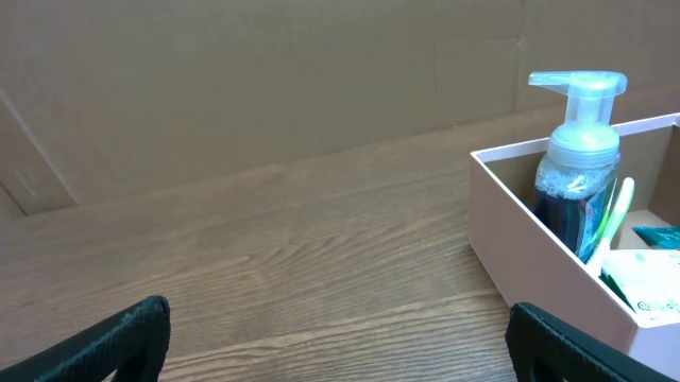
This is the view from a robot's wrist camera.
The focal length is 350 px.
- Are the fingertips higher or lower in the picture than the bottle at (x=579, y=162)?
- Lower
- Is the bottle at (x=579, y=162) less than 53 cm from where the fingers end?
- Yes
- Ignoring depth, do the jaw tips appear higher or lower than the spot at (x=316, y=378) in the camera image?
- Higher
